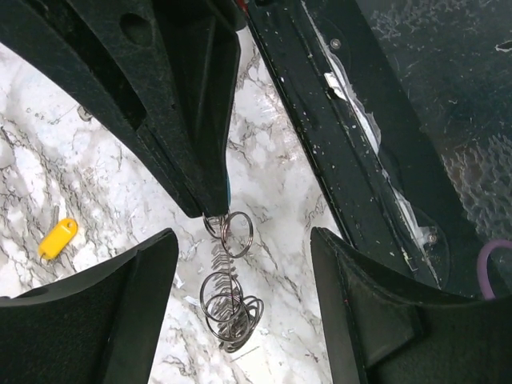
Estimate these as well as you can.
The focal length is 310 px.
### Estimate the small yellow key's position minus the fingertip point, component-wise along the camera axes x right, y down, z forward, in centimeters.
[-19.9, 1.9, 18.1]

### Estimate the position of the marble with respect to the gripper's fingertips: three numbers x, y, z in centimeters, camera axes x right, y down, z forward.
[-21.4, -5.9, 19.8]

